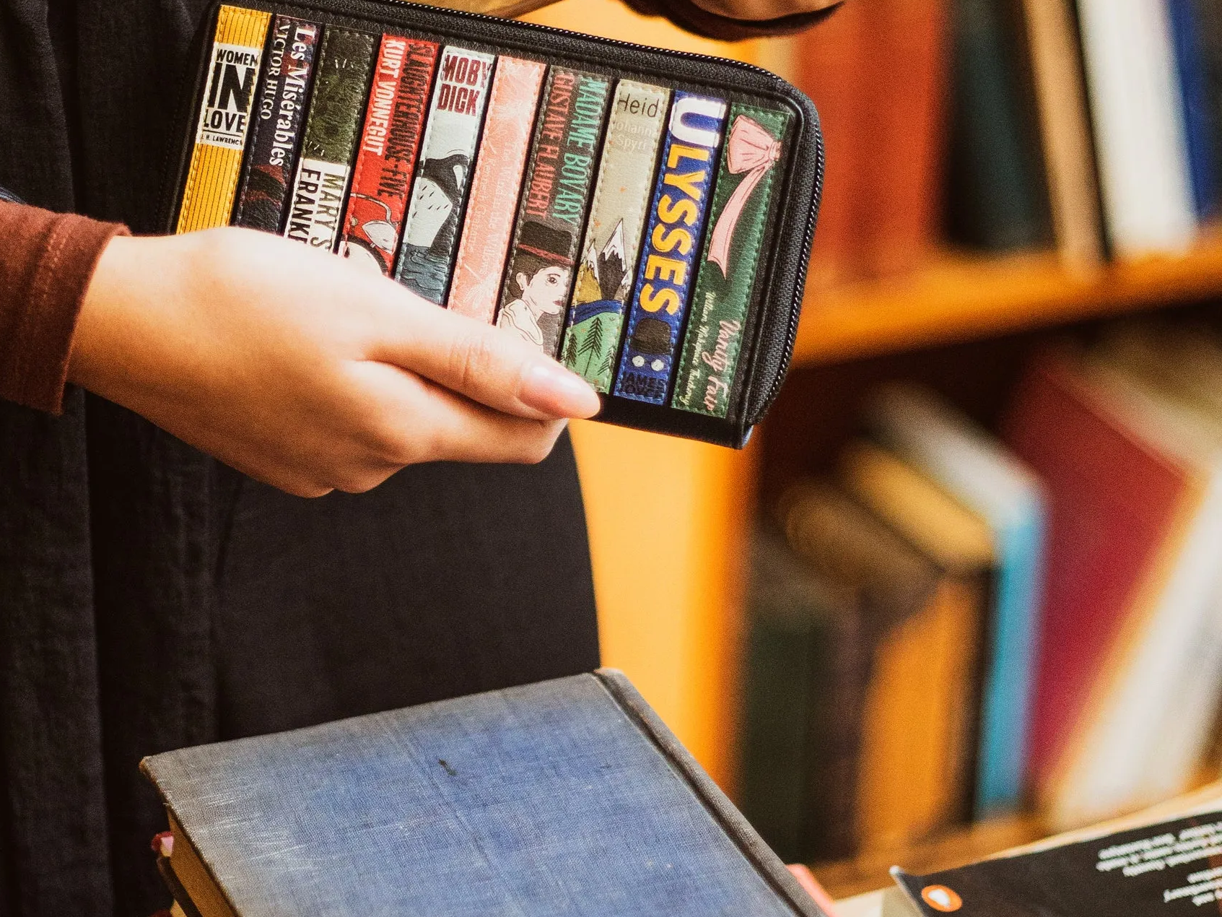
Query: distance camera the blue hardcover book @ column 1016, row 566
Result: Approx. 1.27 metres.
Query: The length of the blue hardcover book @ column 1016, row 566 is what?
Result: Approx. 0.20 metres.
